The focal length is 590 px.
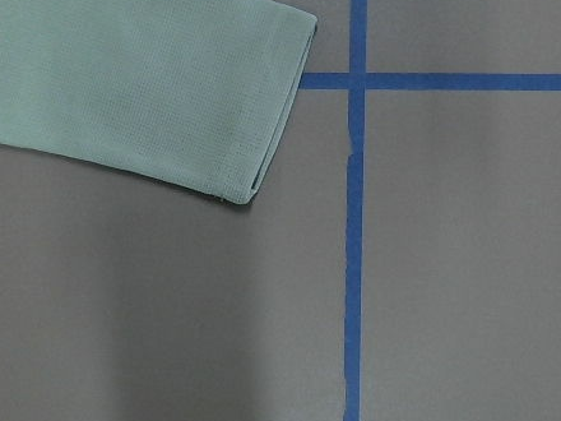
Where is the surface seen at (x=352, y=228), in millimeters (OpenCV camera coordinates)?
(44, 11, 360)

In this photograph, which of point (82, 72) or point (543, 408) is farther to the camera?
point (82, 72)

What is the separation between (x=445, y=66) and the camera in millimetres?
358

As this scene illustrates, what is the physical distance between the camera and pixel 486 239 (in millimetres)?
354

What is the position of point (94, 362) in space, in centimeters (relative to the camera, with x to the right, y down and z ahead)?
(-11.6, 9.6, 37.2)

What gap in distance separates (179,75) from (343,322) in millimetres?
182

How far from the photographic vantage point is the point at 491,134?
0.355 metres

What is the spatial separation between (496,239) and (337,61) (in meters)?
0.146

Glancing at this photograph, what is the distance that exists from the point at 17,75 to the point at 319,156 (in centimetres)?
19.3

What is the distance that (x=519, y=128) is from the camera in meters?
0.353

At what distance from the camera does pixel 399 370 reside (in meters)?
0.356

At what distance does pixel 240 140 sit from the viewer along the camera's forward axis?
1.200 ft

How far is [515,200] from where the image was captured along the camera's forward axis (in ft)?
1.157

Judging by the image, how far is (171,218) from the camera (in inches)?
14.59

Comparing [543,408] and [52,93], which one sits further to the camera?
[52,93]

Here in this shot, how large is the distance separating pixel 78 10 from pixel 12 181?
11.3 centimetres

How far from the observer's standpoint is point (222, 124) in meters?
0.368

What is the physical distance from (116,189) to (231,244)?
7.9 cm

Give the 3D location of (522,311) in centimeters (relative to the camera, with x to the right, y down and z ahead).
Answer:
(14.8, 6.2, 35.1)

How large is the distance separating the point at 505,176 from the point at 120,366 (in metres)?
0.266
